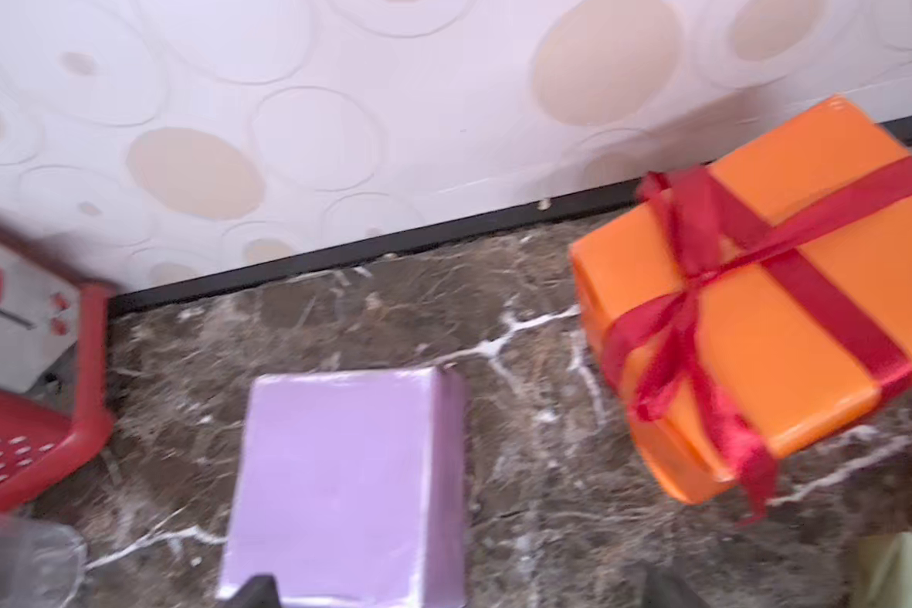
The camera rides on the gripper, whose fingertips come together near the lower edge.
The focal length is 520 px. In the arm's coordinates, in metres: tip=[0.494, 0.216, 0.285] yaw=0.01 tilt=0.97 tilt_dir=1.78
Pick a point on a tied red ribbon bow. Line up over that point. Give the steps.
Tied red ribbon bow: pixel (685, 291)
Where the gripper would land: (585, 594)
Offset right in the image ≈ 0.073 m
Offset up in the image ≈ 0.128 m
Image right, in the arm's axes = (cos(yaw), sin(yaw)) = (cos(0.01), sin(0.01)) = (1.000, 0.010)
Image up, in the arm's axes = (-sin(yaw), cos(yaw)) = (-0.010, 1.000)
Move = offset right * image right + offset up * image up = 0.073 * (1.000, 0.010) + 0.128 * (-0.010, 1.000) = (0.072, 0.129) m
Target = tip + move = (0.494, 0.216) + (0.072, 0.129) = (0.566, 0.345) m
Length of the move = sqrt(0.072^2 + 0.129^2) = 0.148 m
Lined up before the move (within 0.02 m)? 0.148 >= 0.02, so no
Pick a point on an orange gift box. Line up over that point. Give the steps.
Orange gift box: pixel (805, 299)
Where the gripper would land: (585, 594)
Offset right in the image ≈ 0.126 m
Offset up in the image ≈ 0.120 m
Image right, in the arm's axes = (cos(yaw), sin(yaw)) = (cos(0.01), sin(0.01)) = (1.000, 0.010)
Image up, in the arm's axes = (-sin(yaw), cos(yaw)) = (-0.010, 1.000)
Move = offset right * image right + offset up * image up = 0.126 * (1.000, 0.010) + 0.120 * (-0.010, 1.000) = (0.125, 0.121) m
Target = tip + move = (0.494, 0.216) + (0.125, 0.121) = (0.619, 0.337) m
Length of the move = sqrt(0.125^2 + 0.121^2) = 0.174 m
Lined up before the move (within 0.02 m)? 0.174 >= 0.02, so no
